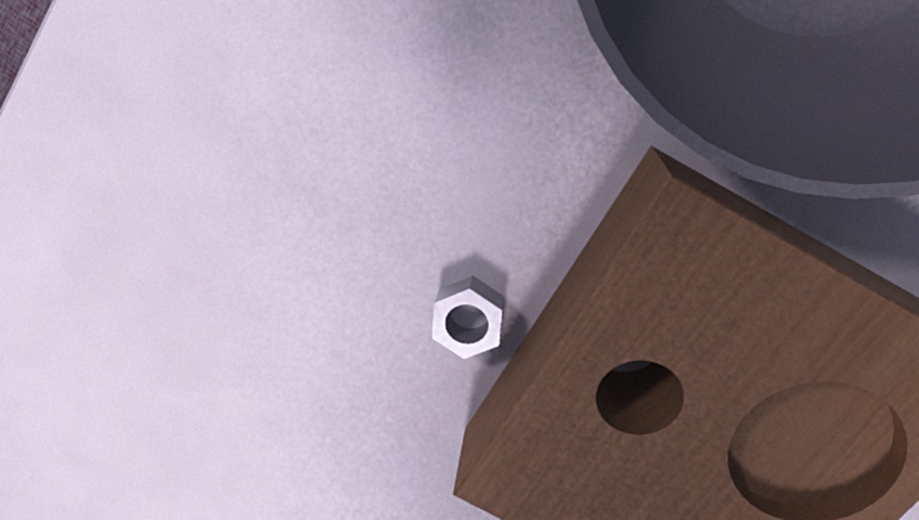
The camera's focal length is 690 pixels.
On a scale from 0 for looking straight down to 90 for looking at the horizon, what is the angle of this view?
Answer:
22°
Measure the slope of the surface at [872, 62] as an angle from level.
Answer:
38°
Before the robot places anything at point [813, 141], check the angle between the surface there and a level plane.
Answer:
63°
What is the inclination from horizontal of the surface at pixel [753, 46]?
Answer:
36°
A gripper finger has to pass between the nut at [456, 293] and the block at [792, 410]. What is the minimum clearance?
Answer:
0.007 metres
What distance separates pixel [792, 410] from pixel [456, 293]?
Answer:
0.093 metres
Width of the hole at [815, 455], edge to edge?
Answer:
0.043 metres
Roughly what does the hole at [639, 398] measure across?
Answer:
0.022 metres
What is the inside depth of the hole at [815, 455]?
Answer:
0.007 metres
